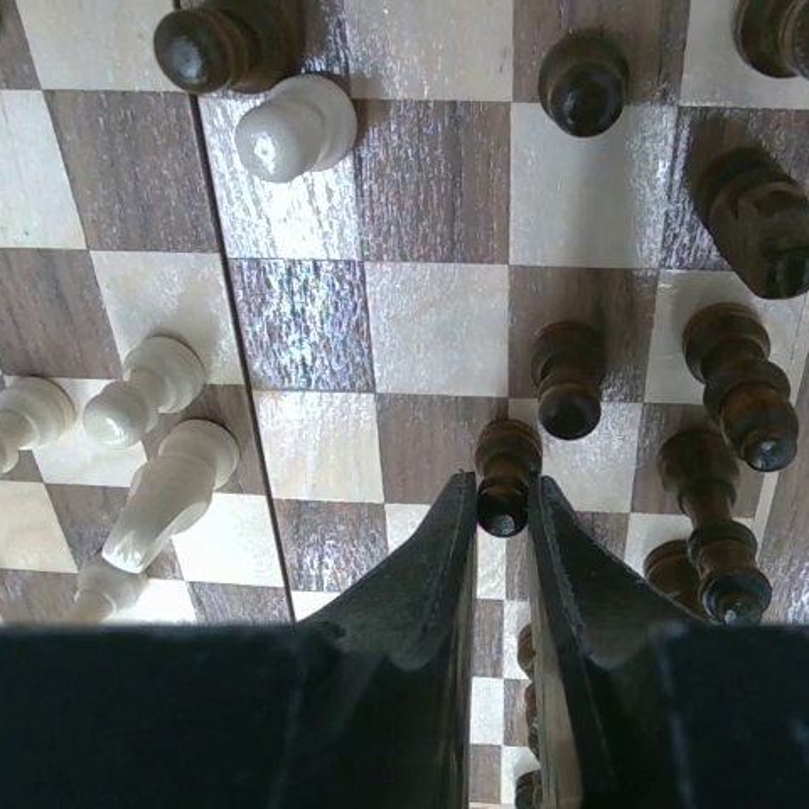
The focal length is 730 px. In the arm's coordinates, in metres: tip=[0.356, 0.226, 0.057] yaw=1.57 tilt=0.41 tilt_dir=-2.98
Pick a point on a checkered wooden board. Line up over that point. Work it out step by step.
Checkered wooden board: pixel (26, 235)
Spot straight below the gripper: (507, 459)
Error right in the picture: about -0.100 m
Error up in the picture: about 0.048 m
Picture right, in the arm's axes = (cos(yaw), sin(yaw)) = (cos(1.57), sin(1.57)) = (0.001, 1.000)
Picture up, in the arm's axes = (-sin(yaw), cos(yaw)) = (-1.000, 0.001)
Move = error right * picture right + error up * picture up = -0.100 * (0.001, 1.000) + 0.048 * (-1.000, 0.001) = (-0.048, -0.100) m
Target = tip + move = (0.356, 0.226) + (-0.048, -0.100) = (0.308, 0.126) m
Length of the move = sqrt((-0.048)^2 + (-0.100)^2) = 0.111 m
Lined up before the move (within 0.02 m)? 0.111 >= 0.02, so no
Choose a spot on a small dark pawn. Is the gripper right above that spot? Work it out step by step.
Small dark pawn: pixel (567, 358)
Spot straight below the gripper: (507, 459)
Error right in the picture: about 0.012 m
Error up in the picture: about 0.025 m
Picture right, in the arm's axes = (cos(yaw), sin(yaw)) = (cos(1.57), sin(1.57)) = (0.001, 1.000)
Picture up, in the arm's axes = (-sin(yaw), cos(yaw)) = (-1.000, 0.001)
Move = error right * picture right + error up * picture up = 0.012 * (0.001, 1.000) + 0.025 * (-1.000, 0.001) = (-0.025, 0.012) m
Target = tip + move = (0.356, 0.226) + (-0.025, 0.012) = (0.331, 0.238) m
Length of the move = sqrt((-0.025)^2 + 0.012^2) = 0.028 m
Lined up (within 0.02 m)? 0.028 >= 0.02, so no
